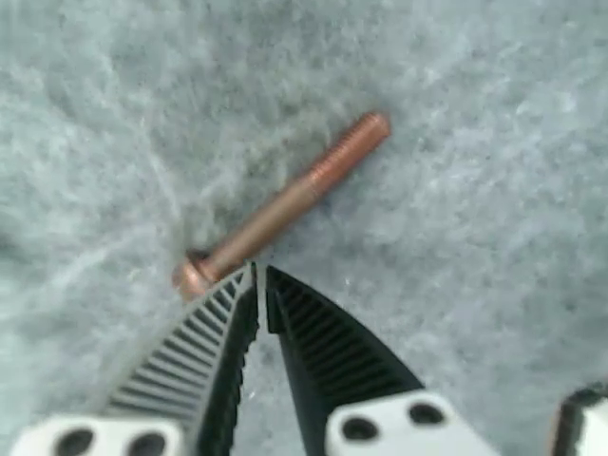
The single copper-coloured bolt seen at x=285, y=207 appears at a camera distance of 4.9 inches.
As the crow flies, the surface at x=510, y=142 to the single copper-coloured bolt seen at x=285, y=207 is 2.7 inches.
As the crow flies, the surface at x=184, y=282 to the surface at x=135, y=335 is 1.0 inches.
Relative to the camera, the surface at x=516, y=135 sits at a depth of 4.9 inches.
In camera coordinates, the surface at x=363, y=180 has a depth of 4.9 inches.
